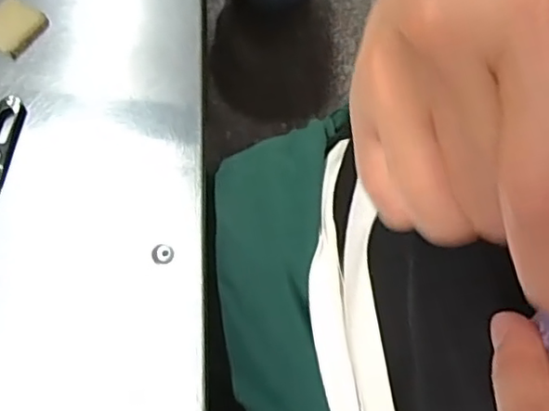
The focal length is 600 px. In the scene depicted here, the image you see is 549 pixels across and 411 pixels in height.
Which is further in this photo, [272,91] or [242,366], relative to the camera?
[272,91]

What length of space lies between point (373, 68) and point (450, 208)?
39 millimetres

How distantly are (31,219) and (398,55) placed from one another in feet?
1.10

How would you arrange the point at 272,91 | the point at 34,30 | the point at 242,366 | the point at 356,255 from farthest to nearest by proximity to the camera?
the point at 272,91, the point at 34,30, the point at 242,366, the point at 356,255

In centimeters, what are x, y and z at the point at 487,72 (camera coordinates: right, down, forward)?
(4.4, -2.8, 12.8)

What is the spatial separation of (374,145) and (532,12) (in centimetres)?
5.0

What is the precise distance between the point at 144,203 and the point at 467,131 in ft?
1.02

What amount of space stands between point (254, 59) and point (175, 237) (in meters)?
0.93

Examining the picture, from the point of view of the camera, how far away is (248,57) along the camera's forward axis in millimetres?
1278

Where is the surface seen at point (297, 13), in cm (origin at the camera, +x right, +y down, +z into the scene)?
(5.1, -42.3, 130.8)

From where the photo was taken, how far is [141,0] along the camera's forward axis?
18.67 inches

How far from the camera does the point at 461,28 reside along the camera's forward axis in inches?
5.01

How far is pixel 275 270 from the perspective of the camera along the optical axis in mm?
383

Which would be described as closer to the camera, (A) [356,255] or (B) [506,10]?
(B) [506,10]

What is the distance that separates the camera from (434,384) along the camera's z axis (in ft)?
0.76

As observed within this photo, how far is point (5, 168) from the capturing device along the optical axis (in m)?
0.41

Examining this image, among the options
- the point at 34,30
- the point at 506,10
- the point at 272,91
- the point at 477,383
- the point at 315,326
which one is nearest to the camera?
the point at 506,10

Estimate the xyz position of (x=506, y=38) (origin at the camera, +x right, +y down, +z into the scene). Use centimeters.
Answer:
(4.6, -3.4, 12.3)

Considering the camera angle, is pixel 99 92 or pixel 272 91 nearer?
pixel 99 92

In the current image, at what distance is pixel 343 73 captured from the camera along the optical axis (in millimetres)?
1276

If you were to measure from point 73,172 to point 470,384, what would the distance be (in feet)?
0.99

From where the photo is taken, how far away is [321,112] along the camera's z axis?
127.7cm

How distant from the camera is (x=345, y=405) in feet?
0.92
